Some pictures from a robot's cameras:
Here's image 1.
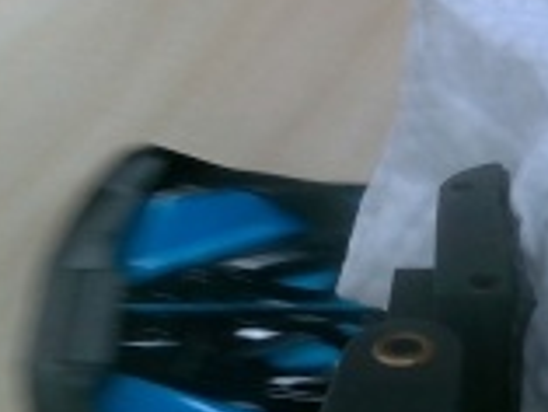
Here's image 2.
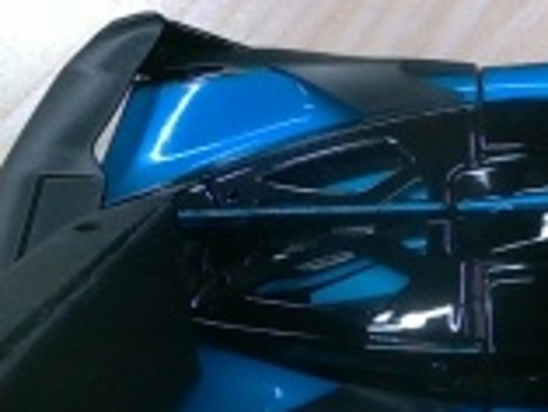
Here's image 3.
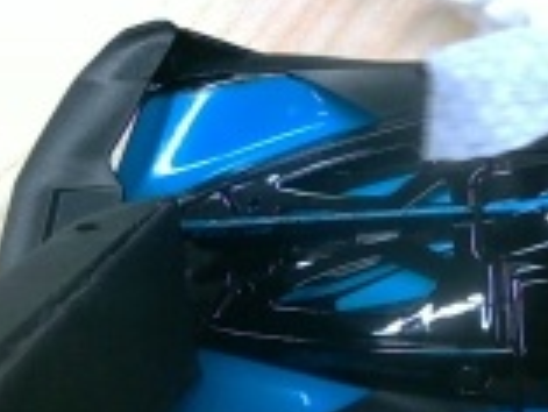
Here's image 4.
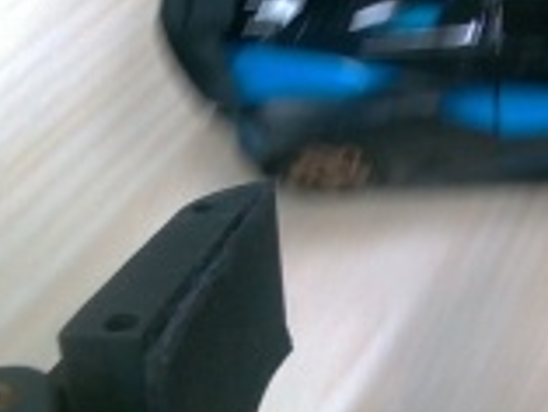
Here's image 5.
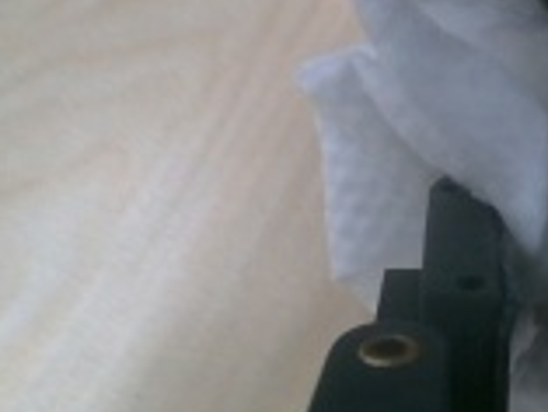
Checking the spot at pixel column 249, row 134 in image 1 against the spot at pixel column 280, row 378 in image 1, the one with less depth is the spot at pixel column 280, row 378 in image 1.
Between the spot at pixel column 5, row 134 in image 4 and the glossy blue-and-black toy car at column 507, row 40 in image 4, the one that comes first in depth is the glossy blue-and-black toy car at column 507, row 40 in image 4.
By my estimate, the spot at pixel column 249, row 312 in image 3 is 90 millimeters from the camera.
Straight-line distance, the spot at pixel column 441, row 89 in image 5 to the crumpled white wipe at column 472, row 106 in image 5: 5 millimeters.
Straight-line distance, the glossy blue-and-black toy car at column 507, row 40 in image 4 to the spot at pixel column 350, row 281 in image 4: 58 millimeters.
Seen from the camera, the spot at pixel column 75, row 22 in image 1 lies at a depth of 216 millimeters.
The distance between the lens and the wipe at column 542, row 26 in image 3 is 110 millimeters.
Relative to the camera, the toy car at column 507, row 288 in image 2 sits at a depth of 89 millimeters.
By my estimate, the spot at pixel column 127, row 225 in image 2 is 82 millimeters from the camera.
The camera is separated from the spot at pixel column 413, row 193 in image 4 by 163 millimeters.
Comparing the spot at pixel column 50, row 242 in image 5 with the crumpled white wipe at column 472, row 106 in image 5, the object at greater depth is the spot at pixel column 50, row 242 in image 5.
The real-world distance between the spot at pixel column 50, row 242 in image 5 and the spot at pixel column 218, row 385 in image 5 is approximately 41 millimeters.
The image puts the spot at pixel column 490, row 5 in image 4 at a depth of 144 millimeters.
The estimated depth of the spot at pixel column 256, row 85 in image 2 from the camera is 114 millimeters.
